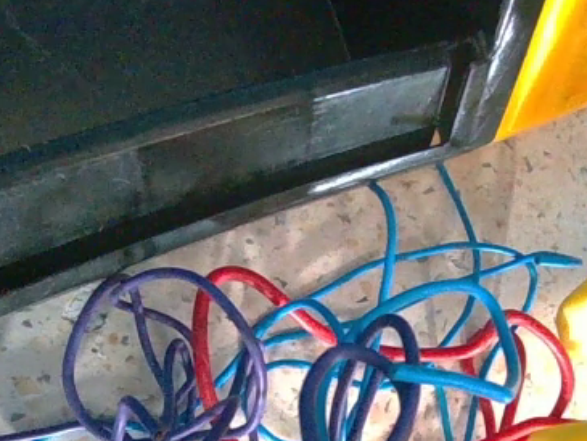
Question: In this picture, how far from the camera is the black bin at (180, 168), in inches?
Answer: about 4.0 inches

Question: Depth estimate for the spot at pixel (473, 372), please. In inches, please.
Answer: about 6.3 inches

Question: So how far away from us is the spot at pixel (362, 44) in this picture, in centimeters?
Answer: about 14.9 centimeters

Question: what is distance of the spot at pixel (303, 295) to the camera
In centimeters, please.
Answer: about 14.8 centimeters

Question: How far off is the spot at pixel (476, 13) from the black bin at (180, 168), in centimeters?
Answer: about 6.0 centimeters

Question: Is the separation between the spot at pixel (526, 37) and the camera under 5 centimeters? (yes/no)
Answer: no

